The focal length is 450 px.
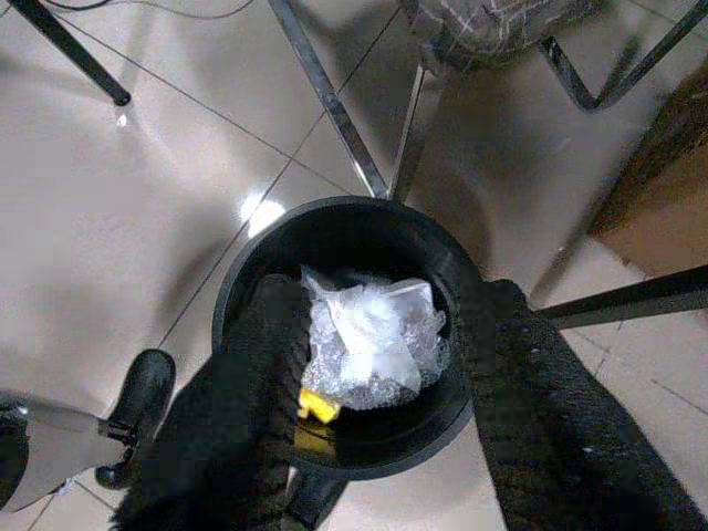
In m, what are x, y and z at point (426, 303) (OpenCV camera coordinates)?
(0.078, 0.049, 0.492)

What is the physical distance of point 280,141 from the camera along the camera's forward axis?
0.664m

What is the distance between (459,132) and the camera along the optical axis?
668mm

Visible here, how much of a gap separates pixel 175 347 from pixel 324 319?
273mm

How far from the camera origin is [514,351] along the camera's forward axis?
0.071 metres

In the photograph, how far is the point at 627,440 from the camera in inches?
2.25

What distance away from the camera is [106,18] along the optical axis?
70.0 centimetres

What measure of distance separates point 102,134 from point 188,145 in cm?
13.0

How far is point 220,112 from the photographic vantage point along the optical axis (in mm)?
674

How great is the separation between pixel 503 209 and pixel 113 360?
582 millimetres

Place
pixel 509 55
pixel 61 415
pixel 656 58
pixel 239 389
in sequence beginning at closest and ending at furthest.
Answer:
pixel 239 389 < pixel 509 55 < pixel 61 415 < pixel 656 58

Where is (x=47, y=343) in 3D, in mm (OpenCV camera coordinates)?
(-417, 115, 609)

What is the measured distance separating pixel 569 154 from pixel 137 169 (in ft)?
2.086

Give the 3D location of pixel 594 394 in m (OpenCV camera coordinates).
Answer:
(0.033, 0.019, 0.061)

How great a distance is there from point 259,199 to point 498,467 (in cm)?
61.1

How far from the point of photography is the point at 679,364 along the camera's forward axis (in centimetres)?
61.5

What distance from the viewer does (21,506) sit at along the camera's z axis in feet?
1.159

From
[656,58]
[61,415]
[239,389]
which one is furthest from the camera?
[656,58]

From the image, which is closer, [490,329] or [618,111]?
[490,329]

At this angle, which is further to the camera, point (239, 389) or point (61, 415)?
point (61, 415)

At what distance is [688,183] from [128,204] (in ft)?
2.281

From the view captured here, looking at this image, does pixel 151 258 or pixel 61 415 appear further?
pixel 151 258

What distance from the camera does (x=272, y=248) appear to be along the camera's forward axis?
0.428 m
